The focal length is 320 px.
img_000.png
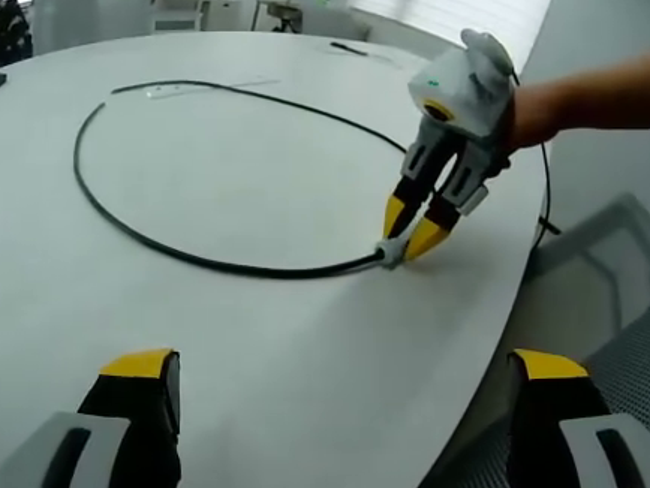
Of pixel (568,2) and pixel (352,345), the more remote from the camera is pixel (568,2).
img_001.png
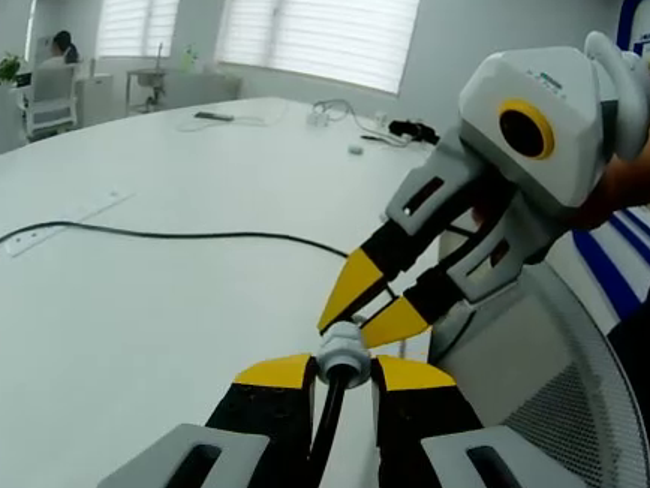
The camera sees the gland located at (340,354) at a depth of 11.2 cm.
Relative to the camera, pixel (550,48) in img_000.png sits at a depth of 154.2 cm.
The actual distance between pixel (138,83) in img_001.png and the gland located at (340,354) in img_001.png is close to 356.5 cm.
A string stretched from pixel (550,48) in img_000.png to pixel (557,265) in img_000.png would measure 229.8 cm.
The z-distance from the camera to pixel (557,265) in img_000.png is 33.5 cm.
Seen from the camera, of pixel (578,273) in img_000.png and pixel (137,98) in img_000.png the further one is pixel (137,98) in img_000.png.
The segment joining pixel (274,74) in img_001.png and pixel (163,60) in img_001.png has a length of 152.5 cm.
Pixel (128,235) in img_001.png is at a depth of 43.5 cm.
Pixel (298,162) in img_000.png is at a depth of 38.5 cm.
